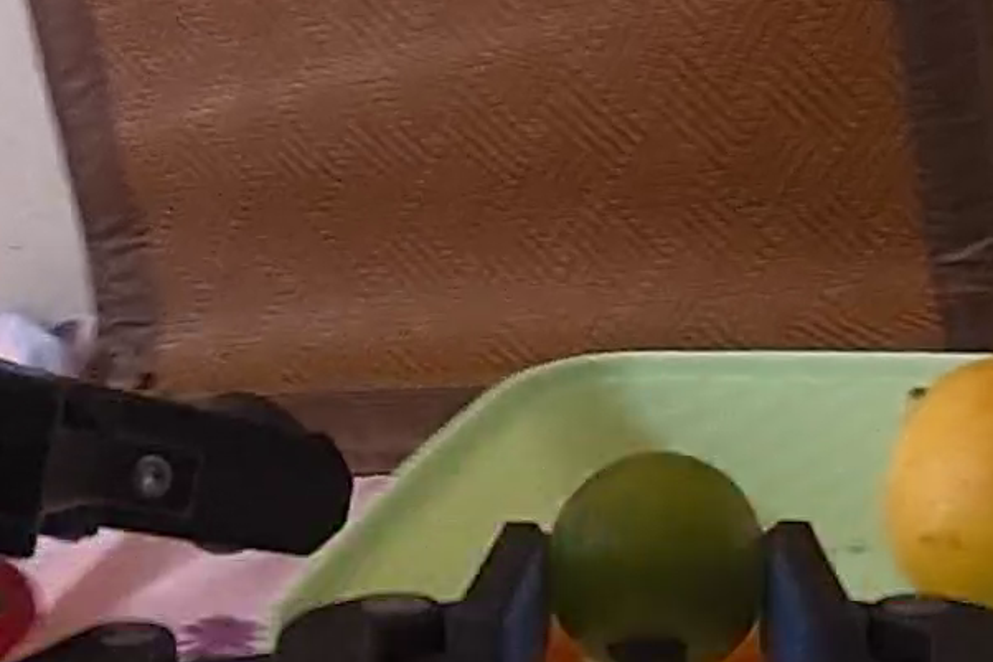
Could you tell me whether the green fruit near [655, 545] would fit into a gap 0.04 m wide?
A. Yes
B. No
A
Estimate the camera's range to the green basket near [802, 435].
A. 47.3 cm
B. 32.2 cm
B
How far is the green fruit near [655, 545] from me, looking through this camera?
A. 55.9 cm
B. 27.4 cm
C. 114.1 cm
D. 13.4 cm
D
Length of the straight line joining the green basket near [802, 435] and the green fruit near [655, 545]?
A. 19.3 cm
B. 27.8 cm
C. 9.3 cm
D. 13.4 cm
A
